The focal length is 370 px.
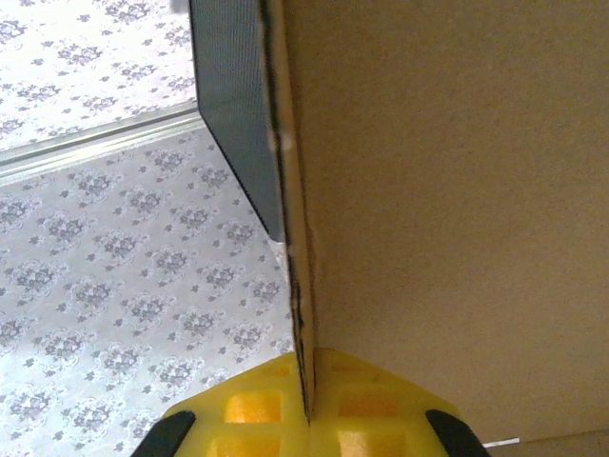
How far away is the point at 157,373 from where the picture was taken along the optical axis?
599 millimetres

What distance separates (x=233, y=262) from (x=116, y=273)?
19.3 centimetres

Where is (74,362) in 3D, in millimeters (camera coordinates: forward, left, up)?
(569, 358, -206)

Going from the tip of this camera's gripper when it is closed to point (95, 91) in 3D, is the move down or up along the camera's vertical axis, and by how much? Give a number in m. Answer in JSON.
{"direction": "up", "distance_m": 0.235}

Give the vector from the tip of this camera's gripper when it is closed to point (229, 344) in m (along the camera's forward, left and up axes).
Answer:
(0.547, 0.132, -0.163)

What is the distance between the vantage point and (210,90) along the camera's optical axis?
14.56 inches

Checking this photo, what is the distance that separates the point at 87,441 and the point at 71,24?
57.0 centimetres

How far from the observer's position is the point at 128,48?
48.4 centimetres

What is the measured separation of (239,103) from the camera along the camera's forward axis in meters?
0.31

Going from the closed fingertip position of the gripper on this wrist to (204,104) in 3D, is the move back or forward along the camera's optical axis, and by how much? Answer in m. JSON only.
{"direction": "forward", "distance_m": 0.316}

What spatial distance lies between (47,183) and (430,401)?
716 millimetres

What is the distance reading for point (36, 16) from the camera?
15.18 inches

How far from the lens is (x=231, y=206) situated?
694mm

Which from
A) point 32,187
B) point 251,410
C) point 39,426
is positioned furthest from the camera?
point 32,187

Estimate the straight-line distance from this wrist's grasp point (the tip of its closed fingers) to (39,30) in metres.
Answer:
0.49

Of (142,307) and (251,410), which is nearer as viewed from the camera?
(251,410)

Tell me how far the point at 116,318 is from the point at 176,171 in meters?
0.27

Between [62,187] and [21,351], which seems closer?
[21,351]

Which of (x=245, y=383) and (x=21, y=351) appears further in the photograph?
(x=21, y=351)

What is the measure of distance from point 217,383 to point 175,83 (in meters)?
0.50

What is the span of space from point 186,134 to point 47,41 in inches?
11.42

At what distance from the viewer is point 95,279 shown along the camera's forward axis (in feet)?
1.98

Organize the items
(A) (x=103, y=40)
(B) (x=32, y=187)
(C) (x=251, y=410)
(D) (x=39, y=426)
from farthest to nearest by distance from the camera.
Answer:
1. (B) (x=32, y=187)
2. (D) (x=39, y=426)
3. (A) (x=103, y=40)
4. (C) (x=251, y=410)

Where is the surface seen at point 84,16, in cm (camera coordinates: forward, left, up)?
(41.0, 24.7, 23.7)

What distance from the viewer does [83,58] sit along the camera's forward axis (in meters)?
0.47

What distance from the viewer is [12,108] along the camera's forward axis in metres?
0.49

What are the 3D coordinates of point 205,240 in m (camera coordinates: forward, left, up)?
(0.667, 0.181, -0.020)
